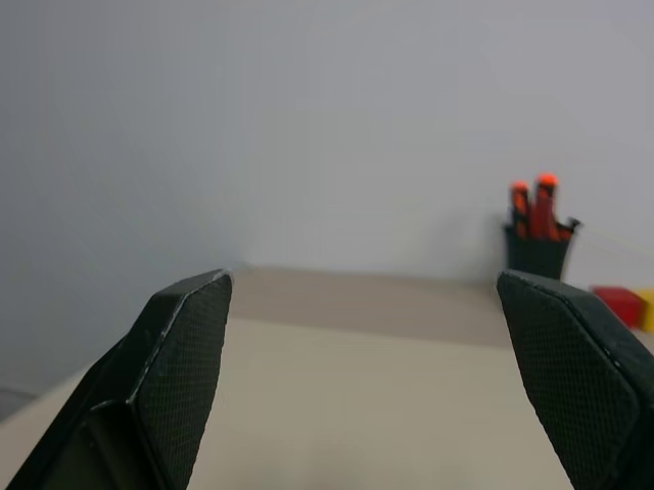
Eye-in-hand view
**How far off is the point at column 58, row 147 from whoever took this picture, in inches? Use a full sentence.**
The point at column 58, row 147 appears at a camera distance of 31.2 in.

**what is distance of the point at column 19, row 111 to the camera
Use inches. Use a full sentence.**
The distance from the camera to the point at column 19, row 111 is 31.3 in.

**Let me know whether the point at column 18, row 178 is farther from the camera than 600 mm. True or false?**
True.

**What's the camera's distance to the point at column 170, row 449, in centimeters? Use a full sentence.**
Seen from the camera, the point at column 170, row 449 lies at a depth of 6.4 cm.

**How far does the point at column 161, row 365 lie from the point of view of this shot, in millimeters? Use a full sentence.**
Seen from the camera, the point at column 161, row 365 lies at a depth of 62 mm.

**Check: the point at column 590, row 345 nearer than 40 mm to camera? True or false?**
False.

